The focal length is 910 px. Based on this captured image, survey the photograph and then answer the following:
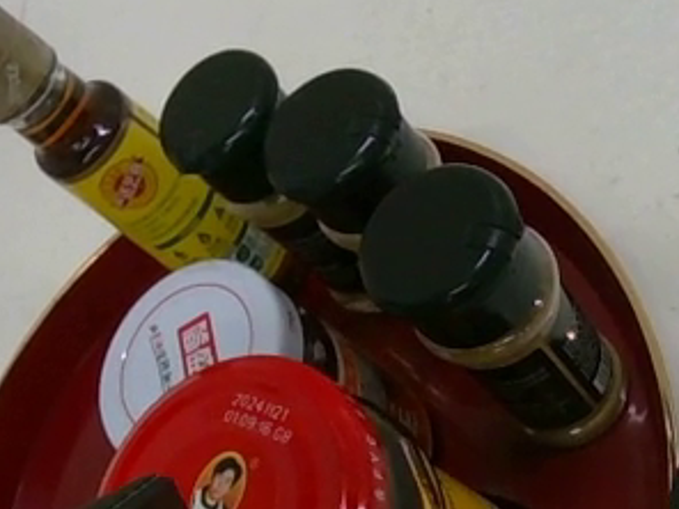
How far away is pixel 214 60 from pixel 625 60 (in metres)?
0.157

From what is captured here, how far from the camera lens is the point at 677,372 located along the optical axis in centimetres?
27.4

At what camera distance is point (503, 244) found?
201mm

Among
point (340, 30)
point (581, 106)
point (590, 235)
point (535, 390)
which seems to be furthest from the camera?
point (340, 30)

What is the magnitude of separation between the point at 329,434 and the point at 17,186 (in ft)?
1.320

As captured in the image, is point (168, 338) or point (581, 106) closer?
point (168, 338)

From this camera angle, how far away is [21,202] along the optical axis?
51.1 centimetres

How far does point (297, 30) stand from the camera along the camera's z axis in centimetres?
45.7

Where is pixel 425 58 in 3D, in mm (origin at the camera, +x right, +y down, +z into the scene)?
(38, -84, 401)

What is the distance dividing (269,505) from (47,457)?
270 millimetres

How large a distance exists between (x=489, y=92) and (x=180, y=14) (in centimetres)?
21.3

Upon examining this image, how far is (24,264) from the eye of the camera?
0.484 meters

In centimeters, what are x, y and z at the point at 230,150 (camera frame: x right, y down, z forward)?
(-3.0, -2.9, 26.7)

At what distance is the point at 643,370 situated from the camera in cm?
26.3

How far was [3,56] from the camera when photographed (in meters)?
0.277

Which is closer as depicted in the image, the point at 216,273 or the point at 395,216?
the point at 395,216

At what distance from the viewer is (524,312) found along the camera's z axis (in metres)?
0.215

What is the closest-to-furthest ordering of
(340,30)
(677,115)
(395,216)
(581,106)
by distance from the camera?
(395,216)
(677,115)
(581,106)
(340,30)

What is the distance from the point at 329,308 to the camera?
35.7cm

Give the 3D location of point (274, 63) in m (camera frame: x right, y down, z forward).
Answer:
(-0.030, -0.090, 0.454)

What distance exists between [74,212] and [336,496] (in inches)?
14.08

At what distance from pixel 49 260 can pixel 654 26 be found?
0.308 meters

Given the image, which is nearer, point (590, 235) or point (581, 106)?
point (590, 235)
